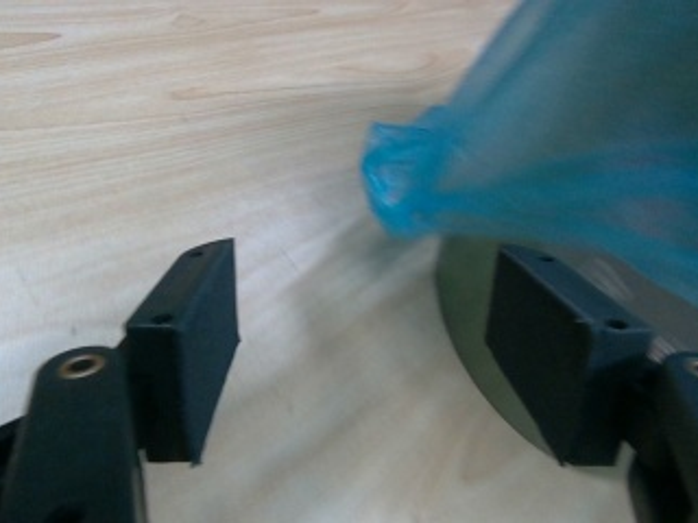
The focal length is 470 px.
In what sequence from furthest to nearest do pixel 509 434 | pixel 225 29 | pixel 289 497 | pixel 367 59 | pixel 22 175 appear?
pixel 367 59 → pixel 225 29 → pixel 509 434 → pixel 22 175 → pixel 289 497

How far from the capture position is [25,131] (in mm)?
191

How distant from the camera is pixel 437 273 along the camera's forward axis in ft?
0.790

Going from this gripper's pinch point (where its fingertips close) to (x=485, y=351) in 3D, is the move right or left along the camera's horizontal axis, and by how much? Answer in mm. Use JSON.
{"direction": "right", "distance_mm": 56}

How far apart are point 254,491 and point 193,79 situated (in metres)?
0.204

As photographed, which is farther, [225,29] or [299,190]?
[225,29]

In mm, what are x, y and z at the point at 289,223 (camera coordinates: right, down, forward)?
(-29, -18, 222)

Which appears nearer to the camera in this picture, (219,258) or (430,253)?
(219,258)

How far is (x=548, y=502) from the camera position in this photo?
199 mm

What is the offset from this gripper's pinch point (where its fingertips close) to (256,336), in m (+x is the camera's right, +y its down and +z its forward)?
(-0.040, 0.023, 0.073)

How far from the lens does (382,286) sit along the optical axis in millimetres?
224

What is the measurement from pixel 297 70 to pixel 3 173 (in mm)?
172

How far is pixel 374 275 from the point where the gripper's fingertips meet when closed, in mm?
113

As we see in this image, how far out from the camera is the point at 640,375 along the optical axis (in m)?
0.074

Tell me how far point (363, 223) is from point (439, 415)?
0.098 m

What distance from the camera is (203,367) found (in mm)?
79

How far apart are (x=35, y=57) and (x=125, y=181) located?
84mm

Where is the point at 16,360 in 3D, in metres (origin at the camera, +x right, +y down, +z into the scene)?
(-0.109, 0.033, 0.147)

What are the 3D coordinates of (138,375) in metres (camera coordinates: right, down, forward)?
(-0.032, 0.017, 0.070)

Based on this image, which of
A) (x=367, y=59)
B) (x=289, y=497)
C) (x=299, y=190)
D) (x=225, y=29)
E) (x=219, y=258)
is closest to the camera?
(x=219, y=258)

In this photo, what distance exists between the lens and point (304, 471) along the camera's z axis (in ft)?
0.545

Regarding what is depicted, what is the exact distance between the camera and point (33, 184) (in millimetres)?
181

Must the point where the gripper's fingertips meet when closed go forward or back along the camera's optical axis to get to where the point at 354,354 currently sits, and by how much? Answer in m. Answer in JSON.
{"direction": "forward", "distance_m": 0.087}

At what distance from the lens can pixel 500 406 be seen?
0.693 ft

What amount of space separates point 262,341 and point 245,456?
4.4 cm

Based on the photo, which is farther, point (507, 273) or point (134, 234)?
point (134, 234)
